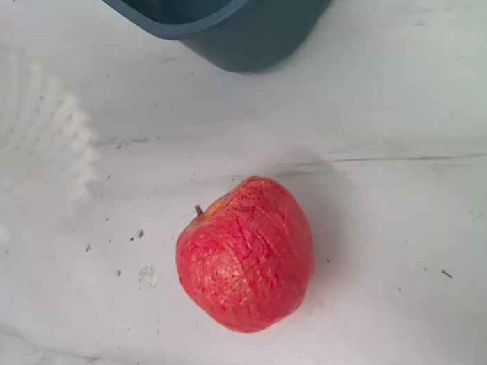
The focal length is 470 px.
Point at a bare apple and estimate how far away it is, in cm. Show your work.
Position in the image: (243, 254)
Endpoints: (187, 295), (308, 223)
Size in pixels = sqrt((308 - 187)^2 + (295 - 223)^2) = 141 px
Real size: about 5.6 cm
Depth = focal length * real size / size in pixels = 470 * 5.6 / 141 = 18.7 cm
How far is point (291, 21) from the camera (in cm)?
24.1
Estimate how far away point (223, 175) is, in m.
0.26
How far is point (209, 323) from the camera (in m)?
0.23
